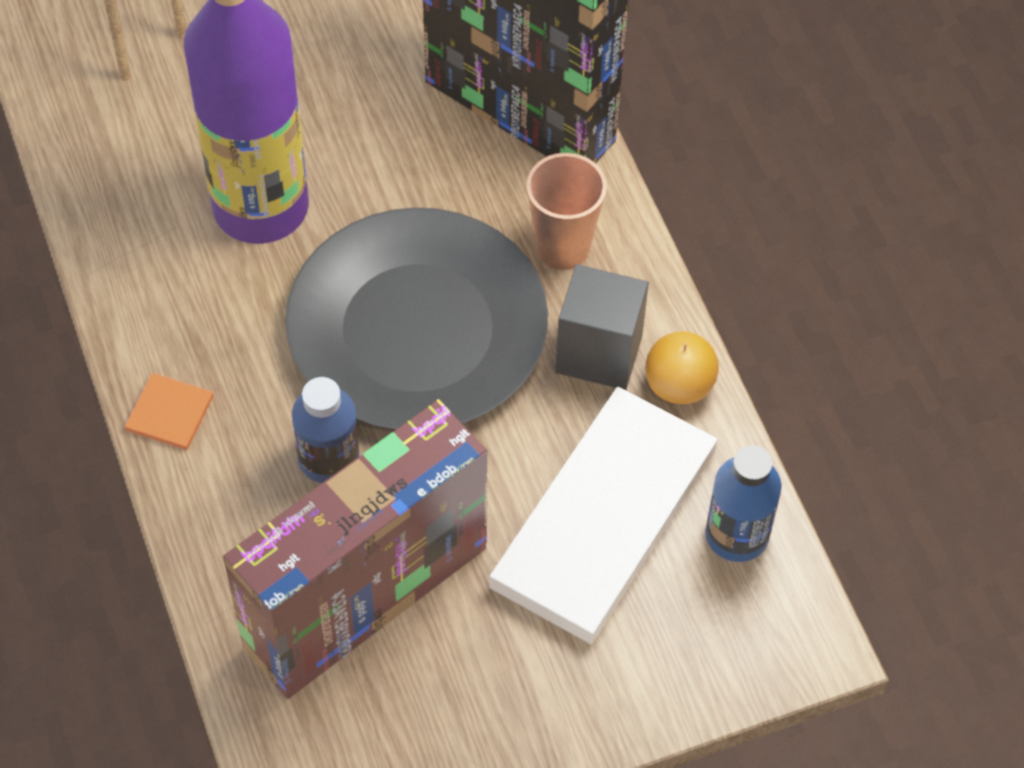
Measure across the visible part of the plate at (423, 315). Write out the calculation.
True span ≈ 22.7 cm
Edge pixels: (286, 328), (546, 305)
Span in pixels = √((546 − 286)² + (328 − 305)²) = 261 px
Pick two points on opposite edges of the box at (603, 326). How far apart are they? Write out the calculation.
True span ≈ 7.3 cm
Edge pixels: (559, 316), (641, 336)
Span in pixels = √((641 − 559)² + (336 − 316)²) = 84 px
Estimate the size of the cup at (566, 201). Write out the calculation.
True span ≈ 10.7 cm
Edge pixels: (566, 153), (566, 269)
Span in pixels = 269 − 153 = 116 px
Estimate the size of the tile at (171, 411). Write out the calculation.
True span ≈ 5.7 cm
Edge pixels: (138, 401), (200, 421)
Span in pixels = √((200 − 138)² + (421 − 401)²) = 65 px
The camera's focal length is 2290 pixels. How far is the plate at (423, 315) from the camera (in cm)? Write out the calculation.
Distance = focal length × true span ÷ span in pixels = 2290 × 22.7 ÷ 261 = 199.2 cm
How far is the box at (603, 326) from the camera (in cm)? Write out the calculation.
Distance = focal length × true span ÷ span in pixels = 2290 × 7.3 ÷ 84 = 199.0 cm
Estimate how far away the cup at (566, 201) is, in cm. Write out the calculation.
Distance = focal length × true span ÷ span in pixels = 2290 × 10.7 ÷ 116 = 211.2 cm
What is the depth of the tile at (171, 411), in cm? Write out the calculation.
Distance = focal length × true span ÷ span in pixels = 2290 × 5.7 ÷ 65 = 200.8 cm
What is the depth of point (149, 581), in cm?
275.9
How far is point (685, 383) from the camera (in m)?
1.933
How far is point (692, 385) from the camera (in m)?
1.935
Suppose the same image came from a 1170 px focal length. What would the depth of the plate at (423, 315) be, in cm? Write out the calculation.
Distance = focal length × true span ÷ span in pixels = 1170 × 22.7 ÷ 261 = 101.8 cm
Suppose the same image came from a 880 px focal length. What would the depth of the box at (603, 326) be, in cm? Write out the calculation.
Distance = focal length × true span ÷ span in pixels = 880 × 7.3 ÷ 84 = 76.5 cm
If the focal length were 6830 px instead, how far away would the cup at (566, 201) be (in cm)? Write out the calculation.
Distance = focal length × true span ÷ span in pixels = 6830 × 10.7 ÷ 116 = 630.0 cm
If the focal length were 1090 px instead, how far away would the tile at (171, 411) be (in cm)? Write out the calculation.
Distance = focal length × true span ÷ span in pixels = 1090 × 5.7 ÷ 65 = 95.6 cm
